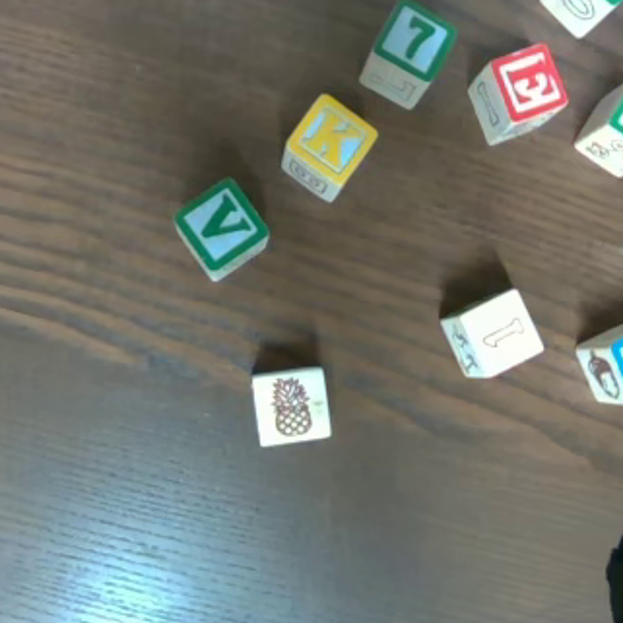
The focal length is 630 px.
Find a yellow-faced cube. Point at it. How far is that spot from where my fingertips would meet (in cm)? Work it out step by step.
Where the fingertips would meet: pixel (289, 563), depth ≈ 9.5 cm
Yellow-faced cube: pixel (332, 142), depth ≈ 27.0 cm
Forward = object depth - fingertip depth = 27.0 - 9.5 = 17.5 cm
Right of the fingertips ≈ 1.7 cm
Down from the fingertips ≈ -11.8 cm
Straight-line distance = √(forward² + right² + down²) = √(17.5² + 1.7² + (-11.8)²) = 21.2 cm
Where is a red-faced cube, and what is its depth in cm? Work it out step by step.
Position in the image: (517, 94)
Edge pixels: (504, 58), (531, 128)
Size in the image = √((531 - 504)² + (128 - 58)²) = 75 px
Real size ≈ 3.3 cm
Distance = focal length · real size / size in the image = 630 · 3.3 / 75 = 27.7 cm
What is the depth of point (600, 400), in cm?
30.5
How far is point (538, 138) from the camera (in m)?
0.31
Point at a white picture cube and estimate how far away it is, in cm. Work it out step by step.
Position in the image: (491, 330)
Edge pixels: (456, 353), (530, 319)
Size in the image = √((530 - 456)² + (353 - 319)²) = 81 px
Real size ≈ 3.5 cm
Distance = focal length · real size / size in the image = 630 · 3.5 / 81 = 27.2 cm
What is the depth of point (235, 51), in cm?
29.9
